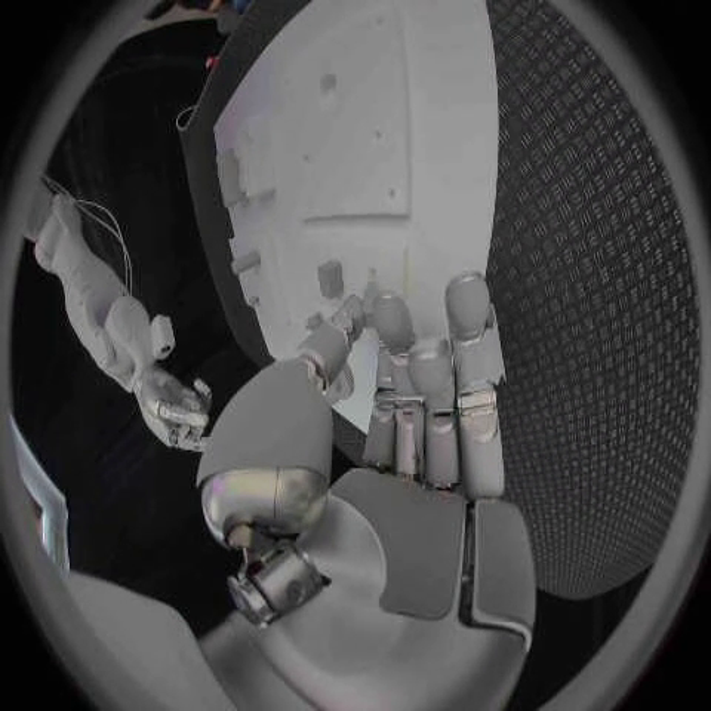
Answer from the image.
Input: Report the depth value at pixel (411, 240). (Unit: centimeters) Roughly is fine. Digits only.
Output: 13
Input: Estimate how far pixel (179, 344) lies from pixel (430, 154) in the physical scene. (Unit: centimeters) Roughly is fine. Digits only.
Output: 158
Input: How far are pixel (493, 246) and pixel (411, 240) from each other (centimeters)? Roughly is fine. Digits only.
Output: 6
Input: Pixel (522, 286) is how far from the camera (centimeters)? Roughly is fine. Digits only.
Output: 10
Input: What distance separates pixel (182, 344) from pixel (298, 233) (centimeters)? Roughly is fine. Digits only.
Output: 144
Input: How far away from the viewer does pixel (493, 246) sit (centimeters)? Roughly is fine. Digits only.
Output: 10
